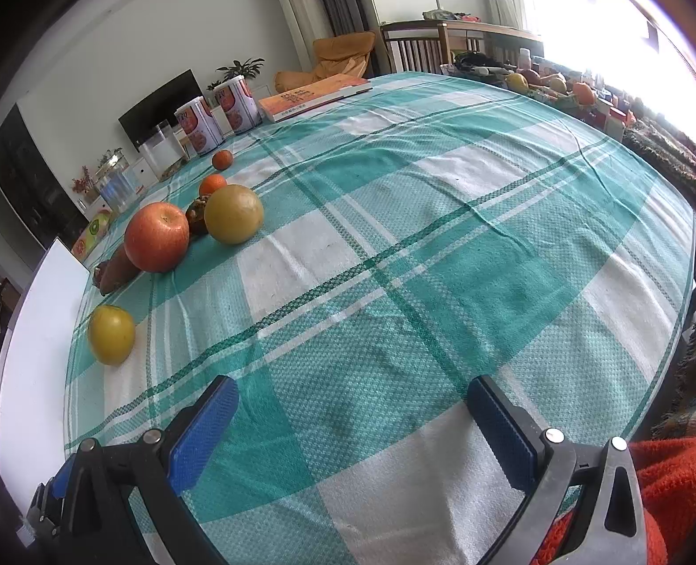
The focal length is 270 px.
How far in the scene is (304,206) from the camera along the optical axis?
0.722ft

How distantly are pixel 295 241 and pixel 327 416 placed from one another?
0.125 m

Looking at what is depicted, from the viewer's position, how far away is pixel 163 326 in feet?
0.580

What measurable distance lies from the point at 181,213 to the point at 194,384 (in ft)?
0.524

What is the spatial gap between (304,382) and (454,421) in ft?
0.241

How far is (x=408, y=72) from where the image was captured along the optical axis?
0.525m

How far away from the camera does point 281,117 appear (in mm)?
414

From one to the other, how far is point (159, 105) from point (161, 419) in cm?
298.3

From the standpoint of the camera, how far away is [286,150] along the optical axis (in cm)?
31.0

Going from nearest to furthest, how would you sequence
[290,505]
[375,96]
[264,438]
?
[290,505], [264,438], [375,96]

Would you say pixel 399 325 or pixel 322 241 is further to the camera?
pixel 322 241

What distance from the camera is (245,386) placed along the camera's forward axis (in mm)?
132

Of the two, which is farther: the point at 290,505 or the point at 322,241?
the point at 322,241

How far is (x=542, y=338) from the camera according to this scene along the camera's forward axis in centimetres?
10.8

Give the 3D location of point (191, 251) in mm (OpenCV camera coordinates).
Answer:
(-151, -31, 229)

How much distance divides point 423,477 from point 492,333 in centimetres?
7.5

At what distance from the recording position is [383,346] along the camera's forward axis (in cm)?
12.8

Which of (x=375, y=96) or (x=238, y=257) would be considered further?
(x=375, y=96)

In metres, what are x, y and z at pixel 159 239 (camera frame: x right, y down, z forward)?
(-0.159, -0.039, 0.187)

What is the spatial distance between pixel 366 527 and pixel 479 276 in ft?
0.452

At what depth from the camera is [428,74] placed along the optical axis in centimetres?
48.0

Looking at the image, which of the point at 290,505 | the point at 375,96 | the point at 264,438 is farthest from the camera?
the point at 375,96

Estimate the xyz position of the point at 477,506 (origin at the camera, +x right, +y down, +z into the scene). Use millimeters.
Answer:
(53, 90, 72)
